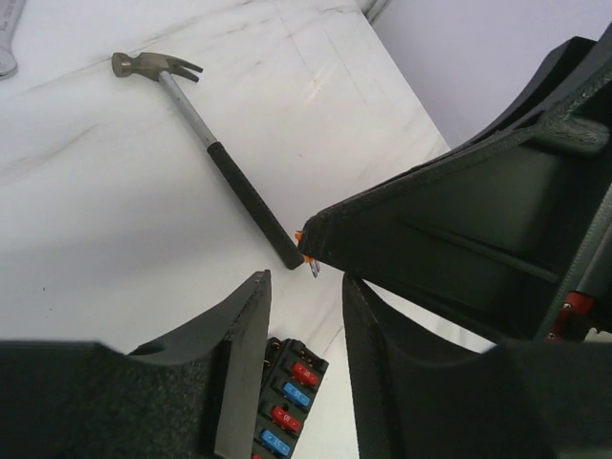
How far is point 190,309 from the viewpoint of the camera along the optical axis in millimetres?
269

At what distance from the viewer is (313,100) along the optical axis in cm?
48.3

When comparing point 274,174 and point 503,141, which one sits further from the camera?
point 274,174

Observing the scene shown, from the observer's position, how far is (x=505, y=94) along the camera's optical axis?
63.7cm

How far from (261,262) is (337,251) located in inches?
7.97

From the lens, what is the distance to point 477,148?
109 mm

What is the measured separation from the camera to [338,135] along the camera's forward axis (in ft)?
1.56

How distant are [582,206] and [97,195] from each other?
0.28m

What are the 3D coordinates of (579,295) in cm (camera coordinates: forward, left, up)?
(11.0, -8.1, -1.9)

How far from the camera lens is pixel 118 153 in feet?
0.97

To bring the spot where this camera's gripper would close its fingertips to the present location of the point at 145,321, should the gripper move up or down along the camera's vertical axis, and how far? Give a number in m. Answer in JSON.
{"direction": "down", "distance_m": 0.043}

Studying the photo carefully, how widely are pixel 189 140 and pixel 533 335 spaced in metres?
0.31

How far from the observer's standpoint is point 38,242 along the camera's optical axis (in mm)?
236

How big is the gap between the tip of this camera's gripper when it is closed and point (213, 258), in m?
0.16

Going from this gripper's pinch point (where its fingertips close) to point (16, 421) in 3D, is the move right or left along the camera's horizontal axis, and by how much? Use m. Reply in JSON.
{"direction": "left", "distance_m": 0.017}

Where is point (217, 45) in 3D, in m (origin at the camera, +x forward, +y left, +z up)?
(0.429, 0.102, 0.214)

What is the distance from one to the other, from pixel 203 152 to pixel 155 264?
122 mm

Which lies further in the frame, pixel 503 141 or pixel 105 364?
pixel 503 141

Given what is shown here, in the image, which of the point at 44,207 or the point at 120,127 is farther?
the point at 120,127

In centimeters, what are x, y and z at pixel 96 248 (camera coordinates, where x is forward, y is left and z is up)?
(25.3, 14.3, -1.2)

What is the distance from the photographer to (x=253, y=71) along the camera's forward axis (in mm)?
443

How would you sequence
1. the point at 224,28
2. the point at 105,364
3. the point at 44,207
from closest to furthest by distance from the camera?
the point at 105,364
the point at 44,207
the point at 224,28

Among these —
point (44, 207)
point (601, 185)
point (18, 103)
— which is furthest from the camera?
point (18, 103)

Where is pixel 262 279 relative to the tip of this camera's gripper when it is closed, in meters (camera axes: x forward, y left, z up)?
(-0.015, 0.009, 0.000)

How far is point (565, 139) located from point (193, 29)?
0.43m

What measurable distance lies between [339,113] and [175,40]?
0.22 m

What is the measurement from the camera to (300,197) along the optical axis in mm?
386
